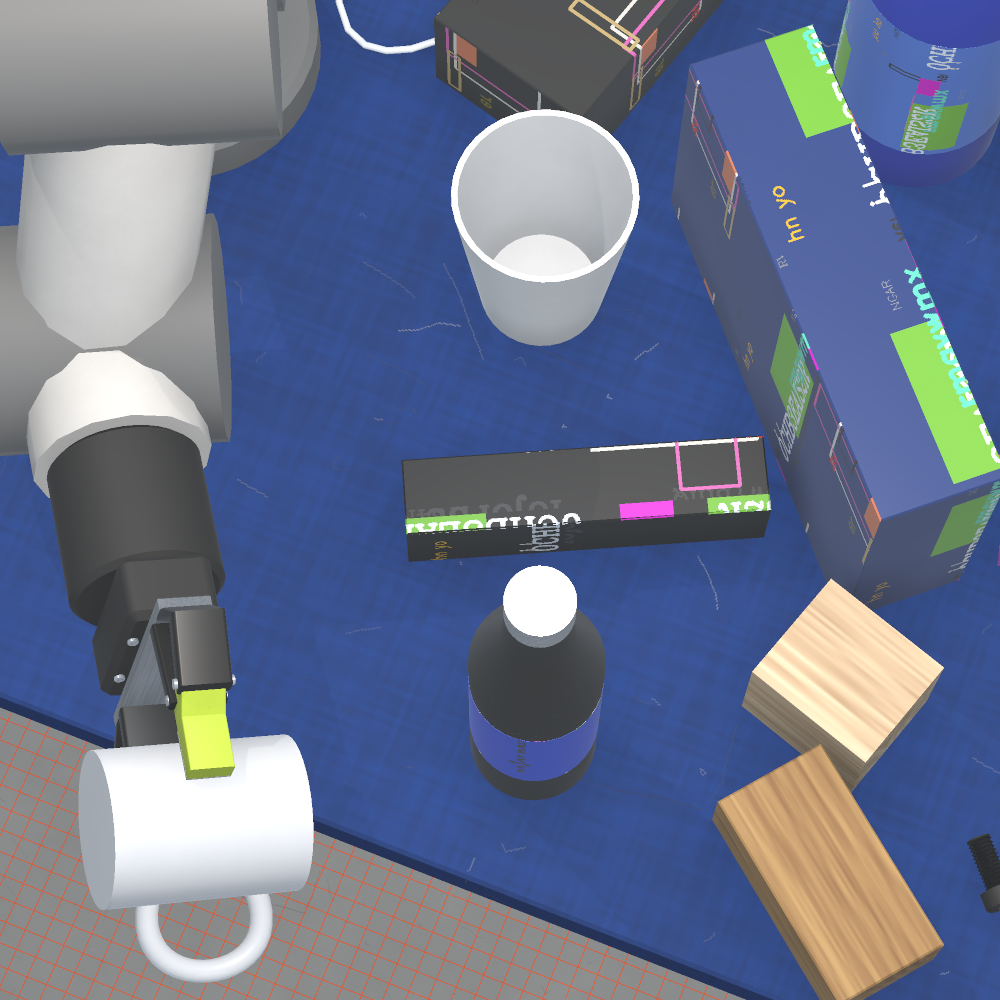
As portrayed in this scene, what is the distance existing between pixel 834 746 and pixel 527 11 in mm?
394

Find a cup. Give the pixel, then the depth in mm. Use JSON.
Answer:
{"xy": [544, 221], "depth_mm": 1539}

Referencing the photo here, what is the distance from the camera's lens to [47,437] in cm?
138.9

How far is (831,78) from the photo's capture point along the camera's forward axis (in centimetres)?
141.1

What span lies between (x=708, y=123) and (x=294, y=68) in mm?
241

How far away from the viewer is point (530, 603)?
1.25 metres

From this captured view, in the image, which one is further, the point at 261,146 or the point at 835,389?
the point at 261,146

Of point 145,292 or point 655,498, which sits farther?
point 655,498

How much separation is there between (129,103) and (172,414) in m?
0.17

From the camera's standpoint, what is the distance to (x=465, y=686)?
1481mm

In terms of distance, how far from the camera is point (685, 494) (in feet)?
4.81

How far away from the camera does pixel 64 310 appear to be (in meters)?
1.38

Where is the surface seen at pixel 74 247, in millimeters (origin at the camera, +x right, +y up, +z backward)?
(-186, 111, -1351)

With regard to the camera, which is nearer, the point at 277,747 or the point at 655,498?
the point at 277,747

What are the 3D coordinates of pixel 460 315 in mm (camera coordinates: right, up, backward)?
(-20, 92, -1541)

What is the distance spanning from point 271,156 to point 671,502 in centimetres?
28.4

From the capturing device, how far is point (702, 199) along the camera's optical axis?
148.4 cm

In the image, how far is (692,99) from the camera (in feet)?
4.70
